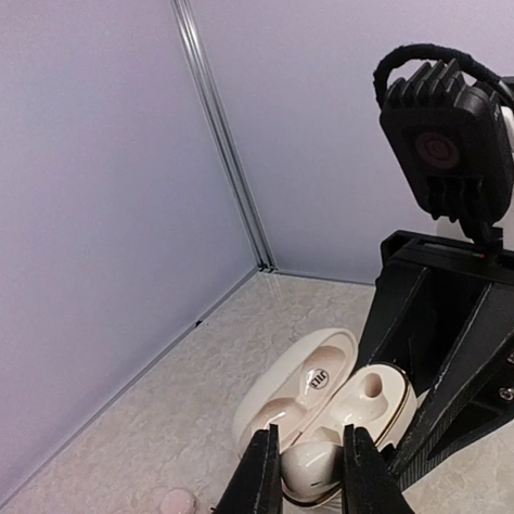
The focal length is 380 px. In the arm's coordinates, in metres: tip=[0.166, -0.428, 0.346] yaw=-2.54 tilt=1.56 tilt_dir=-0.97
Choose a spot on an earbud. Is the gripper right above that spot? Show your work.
Earbud: pixel (311, 464)
Going straight down, the gripper lands at: (309, 443)
Offset right in the image ≈ 0.001 m
Offset up in the image ≈ -0.008 m
Image right, in the arm's axes = (cos(yaw), sin(yaw)) = (cos(-2.54), sin(-2.54)) = (-0.824, -0.566)
Image up, in the arm's axes = (-sin(yaw), cos(yaw)) = (0.566, -0.824)
Move = offset right * image right + offset up * image up = 0.001 * (-0.824, -0.566) + (-0.008) * (0.566, -0.824) = (-0.005, 0.006) m
Target = tip + move = (0.166, -0.428) + (-0.005, 0.006) = (0.161, -0.422) m
Distance to move = sqrt((-0.005)^2 + 0.006^2) = 0.008 m
Lined up (within 0.02 m)? 0.008 < 0.02, so yes
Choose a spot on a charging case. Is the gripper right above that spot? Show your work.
Charging case: pixel (309, 395)
Going straight down, the gripper lands at: (309, 443)
Offset right in the image ≈ 0.000 m
Offset up in the image ≈ 0.021 m
Image right, in the arm's axes = (cos(yaw), sin(yaw)) = (cos(-2.54), sin(-2.54)) = (-0.824, -0.566)
Image up, in the arm's axes = (-sin(yaw), cos(yaw)) = (0.566, -0.824)
Move = offset right * image right + offset up * image up = 0.000 * (-0.824, -0.566) + 0.021 * (0.566, -0.824) = (0.012, -0.017) m
Target = tip + move = (0.166, -0.428) + (0.012, -0.017) = (0.178, -0.445) m
Distance to move = sqrt(0.012^2 + (-0.017)^2) = 0.021 m
Lined up (within 0.02 m)? 0.021 >= 0.02, so no
